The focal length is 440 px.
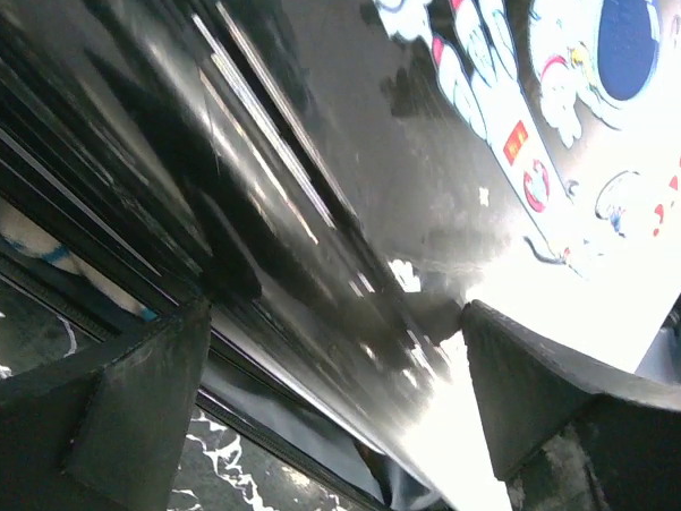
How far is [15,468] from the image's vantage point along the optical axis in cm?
6.1

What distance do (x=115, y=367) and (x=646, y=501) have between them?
0.093 meters

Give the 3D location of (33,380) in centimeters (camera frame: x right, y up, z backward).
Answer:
(-5.6, -2.3, -8.0)

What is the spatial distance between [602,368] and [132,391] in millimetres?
98

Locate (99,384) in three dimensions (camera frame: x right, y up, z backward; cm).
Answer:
(-4.5, -2.4, -8.2)

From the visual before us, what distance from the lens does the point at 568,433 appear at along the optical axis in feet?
0.262

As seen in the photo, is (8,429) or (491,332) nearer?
(8,429)

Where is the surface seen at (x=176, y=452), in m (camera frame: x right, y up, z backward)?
(-0.045, -0.054, -0.120)

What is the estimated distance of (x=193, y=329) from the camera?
13.2cm

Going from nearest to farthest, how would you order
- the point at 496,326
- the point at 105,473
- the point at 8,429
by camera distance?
the point at 8,429
the point at 105,473
the point at 496,326

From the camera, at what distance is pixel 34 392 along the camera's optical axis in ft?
0.228

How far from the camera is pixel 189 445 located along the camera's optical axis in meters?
0.298

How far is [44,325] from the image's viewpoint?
0.245m

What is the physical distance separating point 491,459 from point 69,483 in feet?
0.329

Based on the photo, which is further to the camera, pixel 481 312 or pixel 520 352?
pixel 481 312

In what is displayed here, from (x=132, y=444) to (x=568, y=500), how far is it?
0.288ft

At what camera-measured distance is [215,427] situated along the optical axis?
308 millimetres

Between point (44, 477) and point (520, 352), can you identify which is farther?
point (520, 352)

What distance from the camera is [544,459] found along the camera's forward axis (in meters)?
0.089

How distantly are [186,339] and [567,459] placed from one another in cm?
9.8

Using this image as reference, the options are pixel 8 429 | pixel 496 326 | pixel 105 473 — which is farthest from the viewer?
pixel 496 326

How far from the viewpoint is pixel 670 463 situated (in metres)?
0.057

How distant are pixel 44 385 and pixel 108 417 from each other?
0.047 ft
